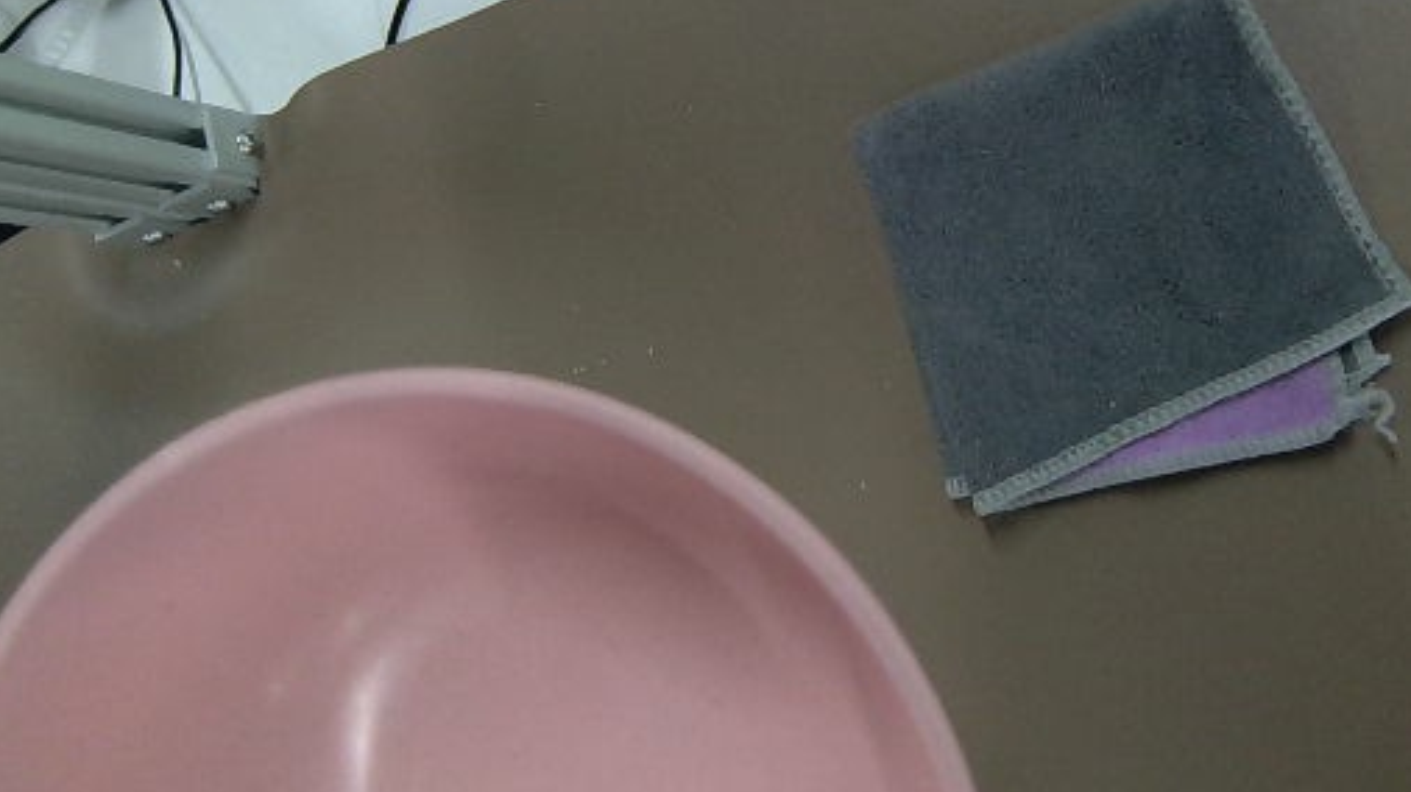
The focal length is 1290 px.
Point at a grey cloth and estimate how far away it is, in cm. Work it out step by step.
Location: (1127, 227)
Edges: (910, 328), (1318, 128)
Size in the image = sqrt((1318 - 910)^2 + (328 - 128)^2) = 454 px
True size: about 12.6 cm
Distance from the camera = focal length * true size / size in the image = 1290 * 12.6 / 454 = 35.8 cm
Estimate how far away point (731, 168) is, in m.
0.414
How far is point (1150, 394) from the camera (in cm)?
34.9
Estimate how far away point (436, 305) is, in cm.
45.0
